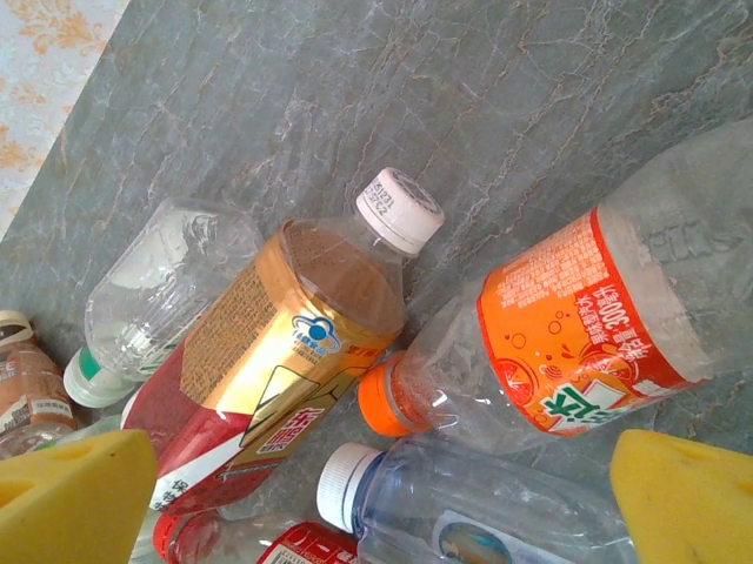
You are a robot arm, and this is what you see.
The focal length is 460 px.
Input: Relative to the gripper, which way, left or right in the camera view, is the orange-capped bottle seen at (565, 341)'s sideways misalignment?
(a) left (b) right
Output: (b) right
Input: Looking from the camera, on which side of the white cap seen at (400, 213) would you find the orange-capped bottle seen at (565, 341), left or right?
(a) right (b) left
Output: (a) right
